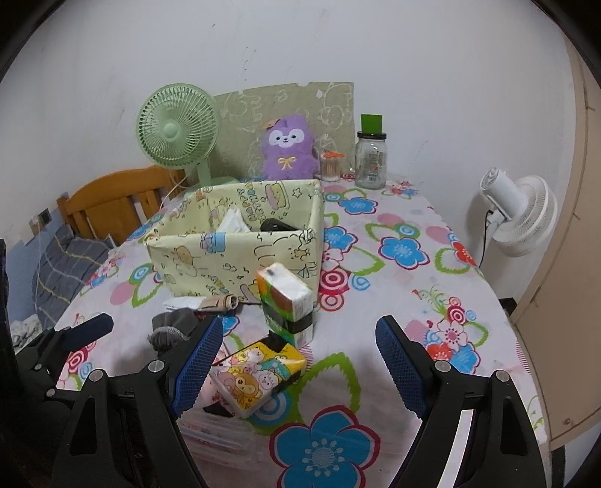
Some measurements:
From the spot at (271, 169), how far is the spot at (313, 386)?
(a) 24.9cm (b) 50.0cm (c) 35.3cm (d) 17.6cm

(b)

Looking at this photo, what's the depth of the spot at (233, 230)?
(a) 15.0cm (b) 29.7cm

(b)

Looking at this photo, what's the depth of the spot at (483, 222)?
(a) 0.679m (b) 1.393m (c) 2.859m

(a)

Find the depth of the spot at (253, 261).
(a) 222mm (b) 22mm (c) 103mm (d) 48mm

(a)

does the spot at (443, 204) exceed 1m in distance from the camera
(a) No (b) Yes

(a)

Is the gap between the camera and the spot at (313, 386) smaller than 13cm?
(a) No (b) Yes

(a)

